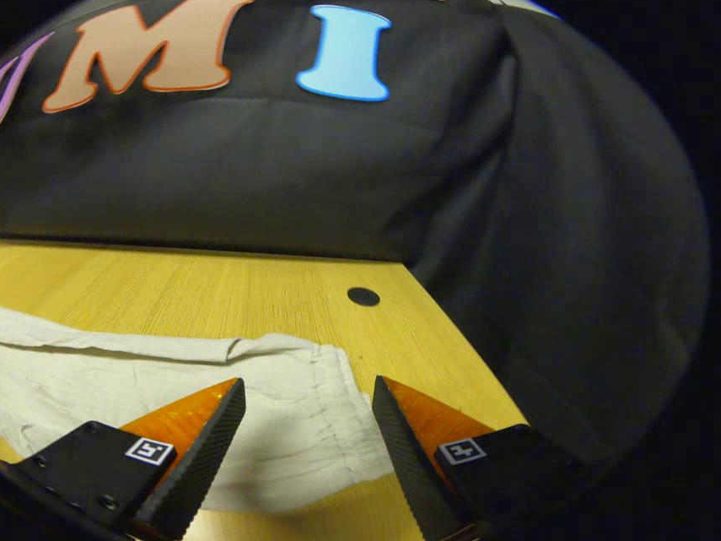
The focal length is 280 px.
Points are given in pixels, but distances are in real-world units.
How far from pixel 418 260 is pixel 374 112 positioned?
0.41 m

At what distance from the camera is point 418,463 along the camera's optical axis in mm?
67

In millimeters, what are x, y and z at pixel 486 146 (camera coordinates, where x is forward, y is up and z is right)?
(588, 360, 350)

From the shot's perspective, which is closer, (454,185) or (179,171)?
(179,171)

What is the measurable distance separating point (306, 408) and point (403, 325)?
24.3cm

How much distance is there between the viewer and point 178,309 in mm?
311

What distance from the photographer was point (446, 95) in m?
0.47

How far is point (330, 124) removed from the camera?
42.5 cm

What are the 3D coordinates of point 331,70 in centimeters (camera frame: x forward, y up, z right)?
(35.8, 40.7, -2.8)

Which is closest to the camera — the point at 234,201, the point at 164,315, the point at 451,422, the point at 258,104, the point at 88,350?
the point at 451,422

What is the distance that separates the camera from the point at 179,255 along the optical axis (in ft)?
1.48

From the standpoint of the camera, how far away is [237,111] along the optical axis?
1.185ft

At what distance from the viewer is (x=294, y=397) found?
0.23 metres

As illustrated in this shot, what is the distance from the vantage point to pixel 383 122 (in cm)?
45.5

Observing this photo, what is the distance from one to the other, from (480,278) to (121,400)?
763mm

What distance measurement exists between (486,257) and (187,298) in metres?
0.68

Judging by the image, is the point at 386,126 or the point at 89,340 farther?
the point at 386,126

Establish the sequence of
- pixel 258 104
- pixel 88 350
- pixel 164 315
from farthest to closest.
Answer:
1. pixel 258 104
2. pixel 164 315
3. pixel 88 350

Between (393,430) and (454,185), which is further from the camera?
(454,185)

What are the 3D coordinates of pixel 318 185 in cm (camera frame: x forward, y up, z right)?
(48.5, 18.4, -7.5)

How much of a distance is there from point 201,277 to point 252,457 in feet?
1.16

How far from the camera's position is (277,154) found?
42.8 centimetres

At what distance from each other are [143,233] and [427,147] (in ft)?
2.08
